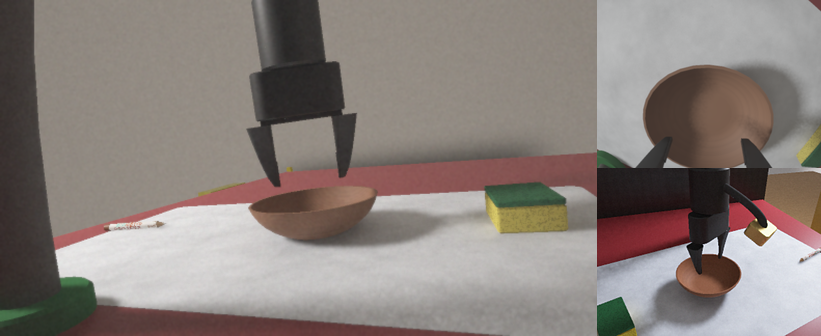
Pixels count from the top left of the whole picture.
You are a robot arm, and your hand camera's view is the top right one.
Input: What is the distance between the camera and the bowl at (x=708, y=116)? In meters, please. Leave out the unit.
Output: 0.193
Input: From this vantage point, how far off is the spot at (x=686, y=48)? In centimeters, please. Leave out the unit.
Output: 16.6
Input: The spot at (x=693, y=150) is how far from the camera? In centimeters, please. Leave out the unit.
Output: 20.0
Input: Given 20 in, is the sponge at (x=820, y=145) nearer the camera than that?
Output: Yes.
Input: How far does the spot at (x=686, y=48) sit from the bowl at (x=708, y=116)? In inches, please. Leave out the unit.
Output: 3.6
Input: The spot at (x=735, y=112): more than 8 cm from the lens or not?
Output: Yes.
